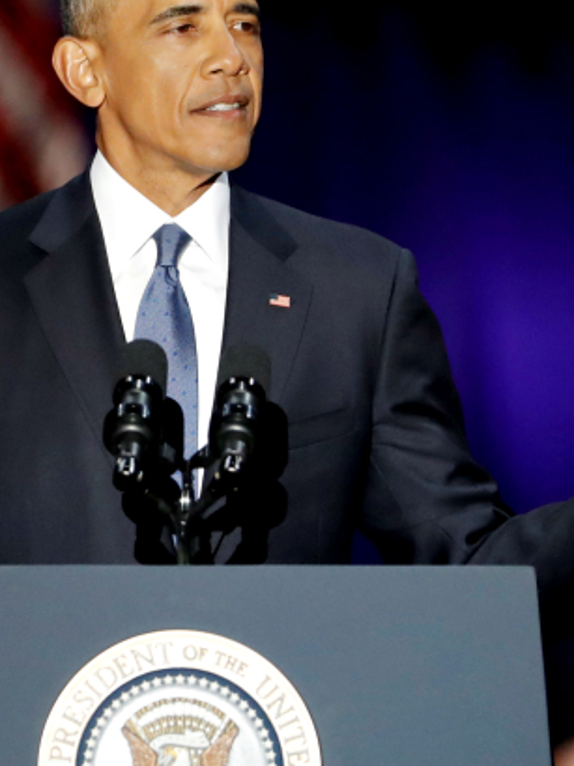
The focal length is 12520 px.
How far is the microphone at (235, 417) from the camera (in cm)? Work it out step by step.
Opposite edges: (254, 346), (203, 509)
Actual span parallel to the image plane ≈ 13.9 cm
Span in pixels = √((254 − 203)² + (509 − 346)²) = 171 px
Distance from the camera = focal length × actual span ÷ span in pixels = 12520 × 13.9 ÷ 171 = 1017.7 cm
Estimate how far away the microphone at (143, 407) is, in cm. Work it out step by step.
Opposite edges: (149, 340), (129, 492)
Actual span parallel to the image plane ≈ 12.5 cm
Span in pixels = √((149 − 129)² + (492 − 340)²) = 153 px
Distance from the camera = focal length × actual span ÷ span in pixels = 12520 × 12.5 ÷ 153 = 1022.9 cm
